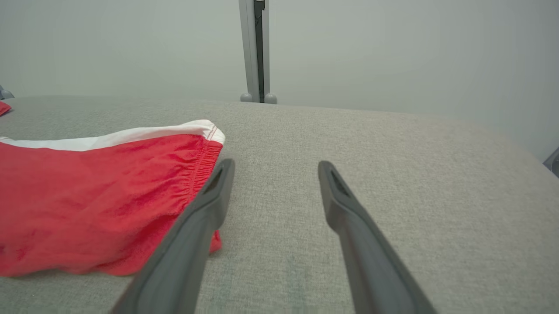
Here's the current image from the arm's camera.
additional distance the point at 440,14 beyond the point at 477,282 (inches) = 12.6
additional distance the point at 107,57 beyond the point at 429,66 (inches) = 3.6
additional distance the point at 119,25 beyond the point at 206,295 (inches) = 16.7
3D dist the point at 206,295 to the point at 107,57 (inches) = 31.0
